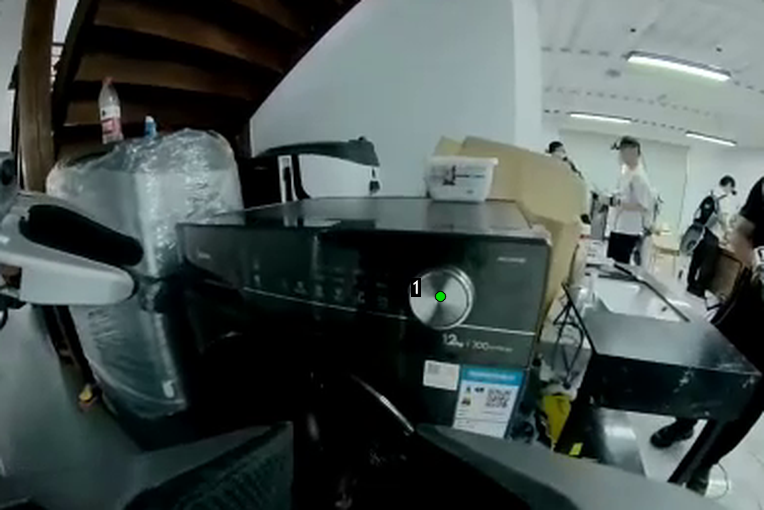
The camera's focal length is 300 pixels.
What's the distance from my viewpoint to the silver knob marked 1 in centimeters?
28.6 cm
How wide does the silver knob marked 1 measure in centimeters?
6.4 cm
